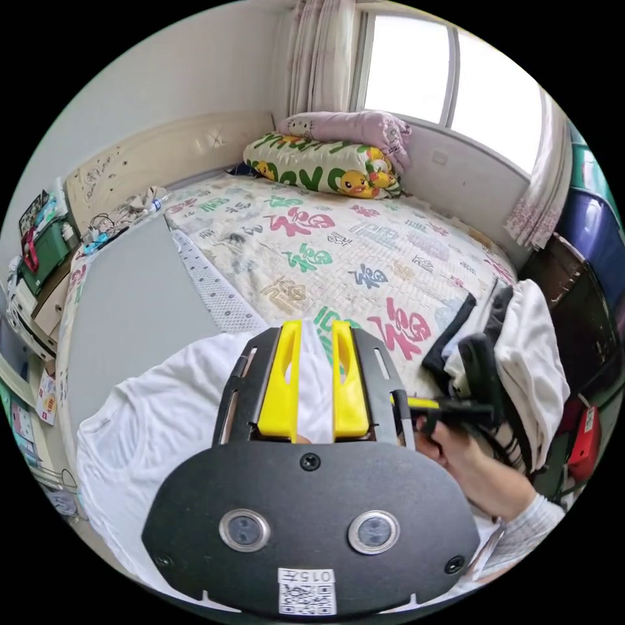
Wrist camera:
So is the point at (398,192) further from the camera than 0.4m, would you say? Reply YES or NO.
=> YES
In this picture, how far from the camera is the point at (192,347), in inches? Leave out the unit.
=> 11.9
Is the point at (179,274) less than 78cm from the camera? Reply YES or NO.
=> YES
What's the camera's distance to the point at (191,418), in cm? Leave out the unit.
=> 22.0
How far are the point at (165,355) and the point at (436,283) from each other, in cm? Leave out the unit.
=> 72.3
